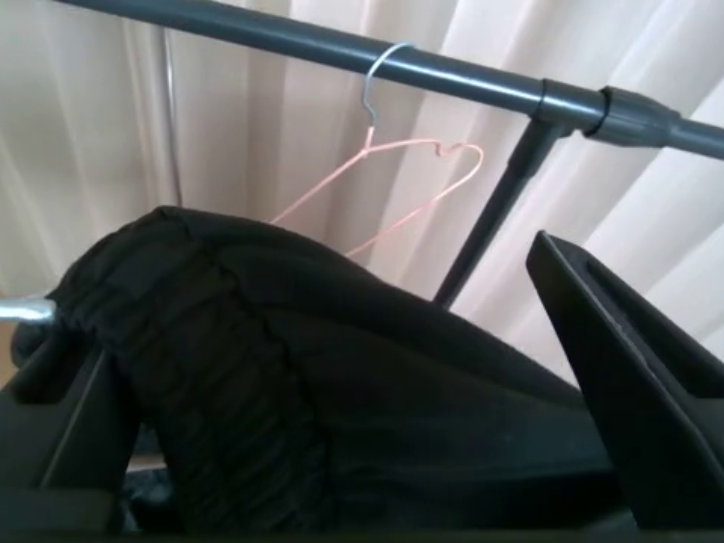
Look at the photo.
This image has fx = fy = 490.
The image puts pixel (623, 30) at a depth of 600 millimeters.
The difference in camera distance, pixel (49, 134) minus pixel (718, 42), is 247 millimeters.
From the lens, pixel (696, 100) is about 660 millimeters away.
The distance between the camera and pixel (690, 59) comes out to 623 millimeters.
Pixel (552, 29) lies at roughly 608 millimeters from the camera.
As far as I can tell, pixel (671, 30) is 601 millimeters from the camera.
